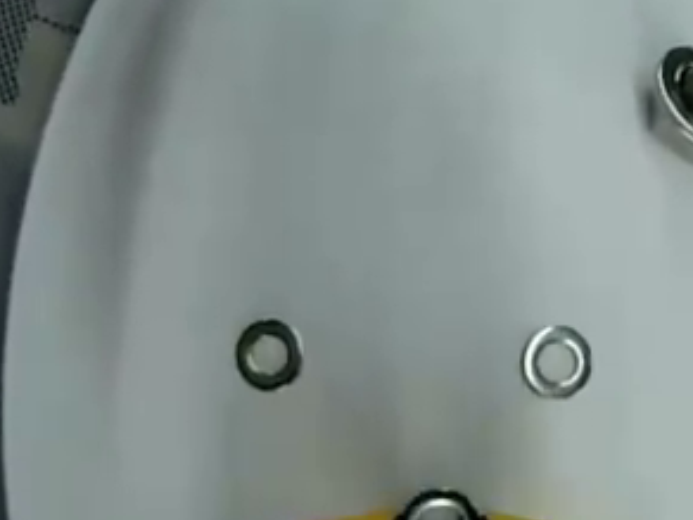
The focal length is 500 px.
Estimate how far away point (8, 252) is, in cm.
15.0
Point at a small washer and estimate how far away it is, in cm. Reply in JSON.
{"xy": [556, 335], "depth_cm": 13.3}
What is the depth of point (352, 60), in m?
0.151
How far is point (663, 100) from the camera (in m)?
0.131
